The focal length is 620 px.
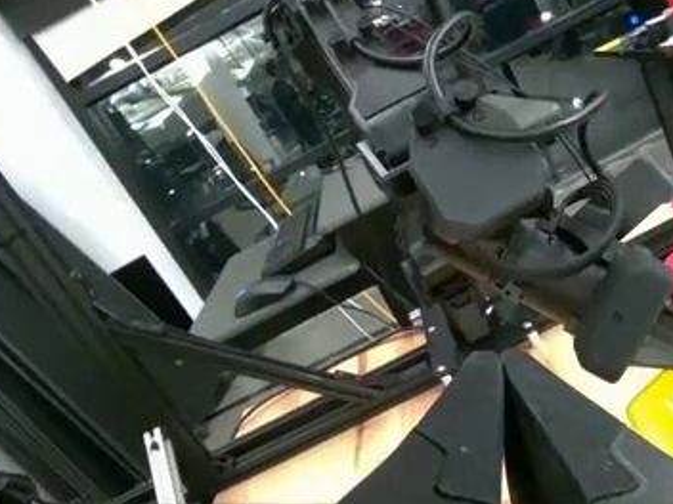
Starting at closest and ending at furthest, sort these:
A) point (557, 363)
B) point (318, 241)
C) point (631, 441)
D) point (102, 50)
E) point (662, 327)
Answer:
point (631, 441)
point (662, 327)
point (557, 363)
point (318, 241)
point (102, 50)

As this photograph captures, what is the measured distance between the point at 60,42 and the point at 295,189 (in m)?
1.360

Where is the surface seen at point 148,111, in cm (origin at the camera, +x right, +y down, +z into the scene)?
(-99.8, -76.1, 357.3)

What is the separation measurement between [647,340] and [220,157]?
3443mm

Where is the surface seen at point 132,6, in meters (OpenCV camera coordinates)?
(-0.993, -1.224, 3.300)

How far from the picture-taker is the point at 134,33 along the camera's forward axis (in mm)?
3344

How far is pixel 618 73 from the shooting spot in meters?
3.364

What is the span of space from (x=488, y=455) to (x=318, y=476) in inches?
24.87

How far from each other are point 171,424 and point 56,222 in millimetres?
2931

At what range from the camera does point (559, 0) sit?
10.994 feet

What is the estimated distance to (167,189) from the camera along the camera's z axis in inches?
144.71

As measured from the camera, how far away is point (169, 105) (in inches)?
139.59

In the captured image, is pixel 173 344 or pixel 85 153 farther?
pixel 85 153

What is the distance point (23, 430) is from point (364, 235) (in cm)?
222.9

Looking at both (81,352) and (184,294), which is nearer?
(81,352)

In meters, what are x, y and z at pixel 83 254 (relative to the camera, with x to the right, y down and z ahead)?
(-1.278, 0.019, 3.416)

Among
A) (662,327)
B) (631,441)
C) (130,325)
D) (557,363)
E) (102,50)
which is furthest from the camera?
(102,50)

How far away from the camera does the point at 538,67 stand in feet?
11.144

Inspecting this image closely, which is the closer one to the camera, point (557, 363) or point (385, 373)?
point (557, 363)

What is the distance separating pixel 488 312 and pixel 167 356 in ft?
1.170

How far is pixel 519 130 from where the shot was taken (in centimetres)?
29.8

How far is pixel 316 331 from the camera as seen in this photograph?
1.139 m

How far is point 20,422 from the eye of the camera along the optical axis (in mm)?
2690
